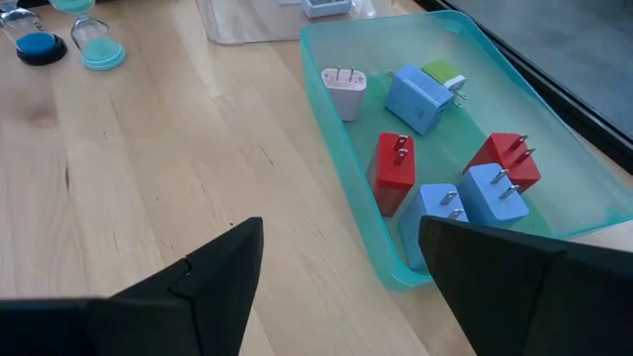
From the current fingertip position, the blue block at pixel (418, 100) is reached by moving 8.7 cm to the right, 1.7 cm up and 21.8 cm forward.
